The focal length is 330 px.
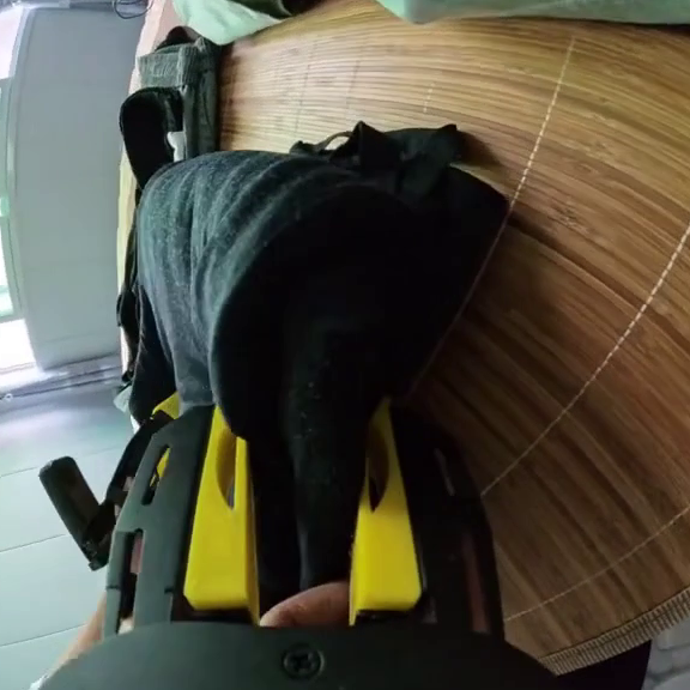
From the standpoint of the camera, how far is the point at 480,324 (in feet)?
0.56

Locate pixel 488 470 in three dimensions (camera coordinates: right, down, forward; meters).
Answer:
(0.081, 0.065, 0.167)

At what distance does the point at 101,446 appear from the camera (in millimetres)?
1990

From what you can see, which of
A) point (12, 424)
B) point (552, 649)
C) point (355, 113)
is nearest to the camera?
point (552, 649)

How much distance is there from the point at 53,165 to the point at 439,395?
7.822 feet

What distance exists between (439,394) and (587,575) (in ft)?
0.43

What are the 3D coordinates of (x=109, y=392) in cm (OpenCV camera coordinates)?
(-194.6, 32.0, 231.4)

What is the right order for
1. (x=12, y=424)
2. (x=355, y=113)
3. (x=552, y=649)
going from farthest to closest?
1. (x=12, y=424)
2. (x=355, y=113)
3. (x=552, y=649)

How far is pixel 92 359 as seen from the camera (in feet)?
7.11

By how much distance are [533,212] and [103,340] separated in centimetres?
278.6

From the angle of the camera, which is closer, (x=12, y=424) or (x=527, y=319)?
(x=527, y=319)

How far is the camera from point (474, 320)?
174 millimetres

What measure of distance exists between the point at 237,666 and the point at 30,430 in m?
2.99

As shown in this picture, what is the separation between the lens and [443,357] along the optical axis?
0.625ft

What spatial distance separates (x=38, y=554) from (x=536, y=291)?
8.497ft

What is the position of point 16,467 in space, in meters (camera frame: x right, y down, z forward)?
(-2.351, 0.757, 1.519)

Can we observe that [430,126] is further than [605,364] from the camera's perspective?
Yes

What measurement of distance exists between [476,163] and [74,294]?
2559 millimetres

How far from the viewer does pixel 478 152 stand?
158 millimetres

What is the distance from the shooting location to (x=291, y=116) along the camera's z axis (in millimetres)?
278

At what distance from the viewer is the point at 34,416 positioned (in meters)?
1.86

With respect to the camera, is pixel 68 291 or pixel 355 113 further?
pixel 68 291

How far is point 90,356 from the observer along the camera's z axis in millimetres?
2145
